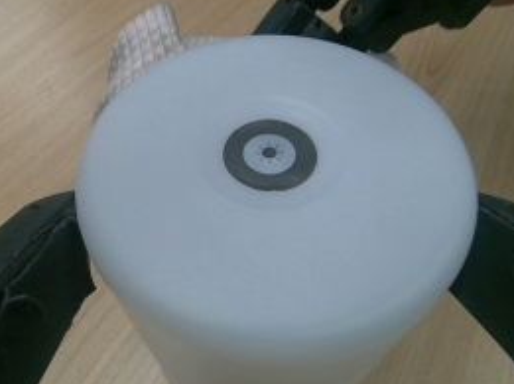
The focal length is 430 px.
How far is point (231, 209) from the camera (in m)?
0.07
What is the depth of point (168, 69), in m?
0.09
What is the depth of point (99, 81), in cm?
28.7
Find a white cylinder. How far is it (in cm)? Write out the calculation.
Pixel: (276, 192)
Edge pixels: (139, 81), (396, 338)
Apparent size = sqrt((396 - 139)^2 + (338 - 81)^2) = 363 px
Physical size ≈ 6.6 cm
Depth = focal length * physical size / apparent size = 430 * 6.6 / 363 = 7.8 cm
